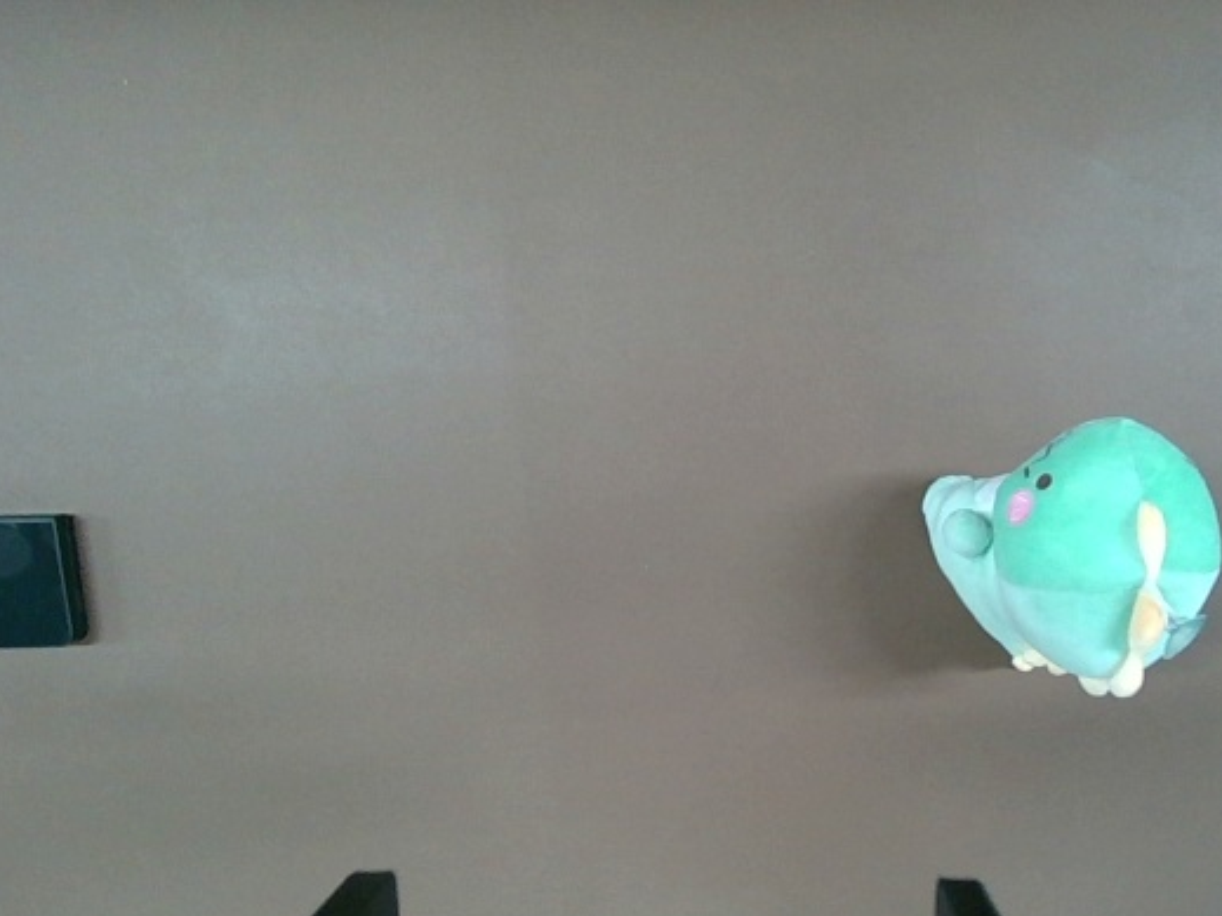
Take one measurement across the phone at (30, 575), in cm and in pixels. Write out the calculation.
Physical span ≈ 8.3 cm
Edges: (29, 517), (33, 646)
Span in the image = √((33 − 29)² + (646 − 517)²) = 129 px
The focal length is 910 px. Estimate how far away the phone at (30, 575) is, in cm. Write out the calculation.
Depth = focal length × physical span ÷ span in the image = 910 × 8.3 ÷ 129 = 58.6 cm
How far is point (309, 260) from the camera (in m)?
0.55
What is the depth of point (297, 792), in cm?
61.0
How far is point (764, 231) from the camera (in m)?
0.55
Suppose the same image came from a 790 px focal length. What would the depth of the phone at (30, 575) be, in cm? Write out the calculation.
Depth = focal length × physical span ÷ span in the image = 790 × 8.3 ÷ 129 = 50.8 cm
